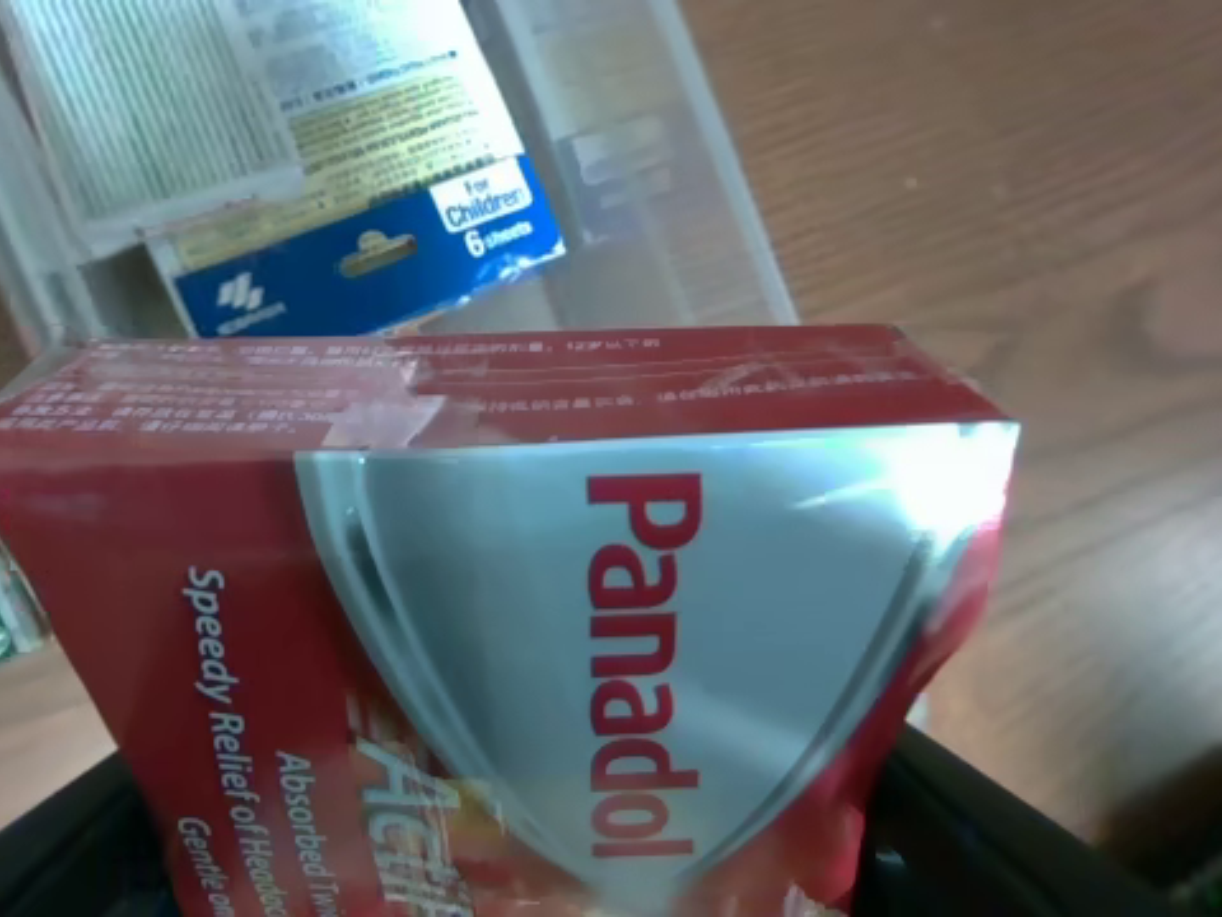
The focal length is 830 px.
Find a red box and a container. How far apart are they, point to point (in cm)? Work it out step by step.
Red box: pixel (512, 599), depth ≈ 6.1 cm
Container: pixel (596, 67), depth ≈ 26.9 cm
Offset in the image plane ≈ 14.2 cm
Depth offset = 26.9 - 6.1 = 20.8 cm
Total distance = √(offset in the image plane² + depth offset²) = √(14.2² + 20.8²) = 25.2 cm
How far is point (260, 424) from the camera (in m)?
0.06
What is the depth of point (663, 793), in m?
0.07
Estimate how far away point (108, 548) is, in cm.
6.0
